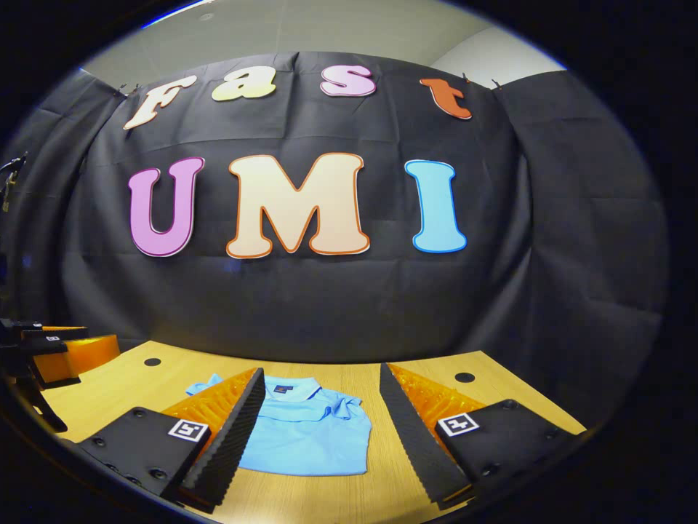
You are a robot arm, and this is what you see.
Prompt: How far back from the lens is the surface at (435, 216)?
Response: 59.4 centimetres

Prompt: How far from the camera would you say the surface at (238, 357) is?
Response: 56.3 centimetres

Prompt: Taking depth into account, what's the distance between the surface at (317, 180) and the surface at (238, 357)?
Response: 59.6 centimetres

